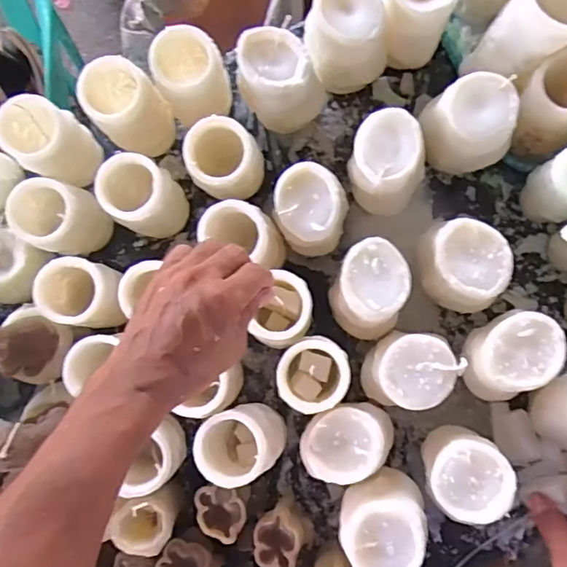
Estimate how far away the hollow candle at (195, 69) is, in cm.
50.9
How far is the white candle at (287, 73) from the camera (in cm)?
49.4
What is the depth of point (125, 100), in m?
0.480
